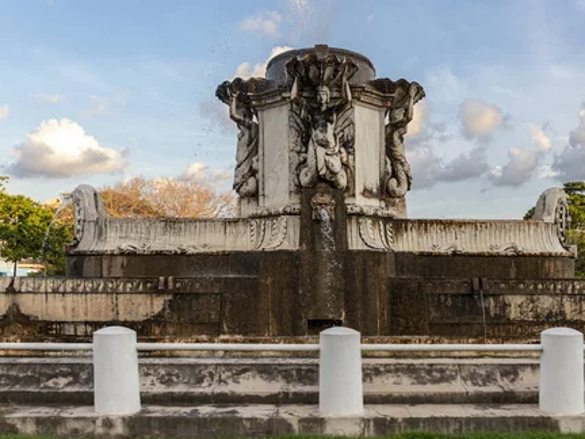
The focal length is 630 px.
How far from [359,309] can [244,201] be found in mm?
4000

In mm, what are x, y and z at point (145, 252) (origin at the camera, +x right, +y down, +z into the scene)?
(-2763, 626, 12008)

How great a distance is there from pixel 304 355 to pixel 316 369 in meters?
2.96

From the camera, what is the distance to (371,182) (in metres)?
12.3

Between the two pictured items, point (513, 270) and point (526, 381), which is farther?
point (513, 270)

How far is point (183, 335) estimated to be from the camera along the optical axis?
10557mm

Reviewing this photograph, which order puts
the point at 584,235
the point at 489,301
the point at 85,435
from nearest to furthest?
the point at 85,435
the point at 489,301
the point at 584,235

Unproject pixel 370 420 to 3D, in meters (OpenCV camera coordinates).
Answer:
(0.71, 1.83, 5.65)

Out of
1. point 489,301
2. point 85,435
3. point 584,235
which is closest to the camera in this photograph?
point 85,435

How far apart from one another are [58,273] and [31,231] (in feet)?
20.3

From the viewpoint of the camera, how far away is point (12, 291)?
431 inches

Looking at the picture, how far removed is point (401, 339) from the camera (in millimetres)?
9987

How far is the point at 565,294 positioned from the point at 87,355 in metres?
8.03

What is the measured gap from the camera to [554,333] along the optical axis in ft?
19.2

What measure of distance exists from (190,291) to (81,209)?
3.36 metres

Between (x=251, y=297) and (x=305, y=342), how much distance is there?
120cm

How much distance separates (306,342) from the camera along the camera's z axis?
32.3ft

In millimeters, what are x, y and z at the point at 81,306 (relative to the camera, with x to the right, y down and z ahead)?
(-3546, 1475, 10809)

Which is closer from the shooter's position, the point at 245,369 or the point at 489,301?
the point at 245,369

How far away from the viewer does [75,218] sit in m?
12.5

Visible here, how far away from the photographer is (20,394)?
6.50 metres

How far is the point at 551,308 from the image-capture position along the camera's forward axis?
10.6m

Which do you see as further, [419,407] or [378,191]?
[378,191]
